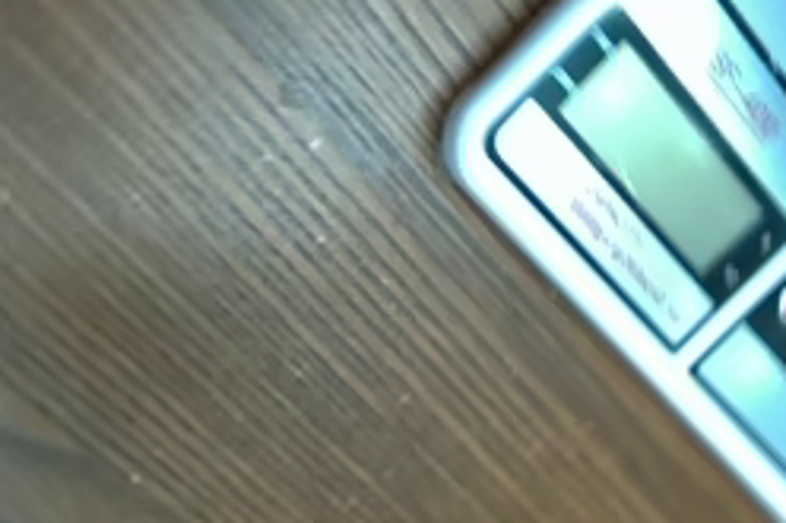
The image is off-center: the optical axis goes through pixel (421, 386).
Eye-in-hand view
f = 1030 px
Could you estimate the x, y, z coordinates of the display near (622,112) relative to the camera? I'd like them in centimetres, and the axes are x right, y down, z forward. Answer: [4.2, -5.6, 21.0]
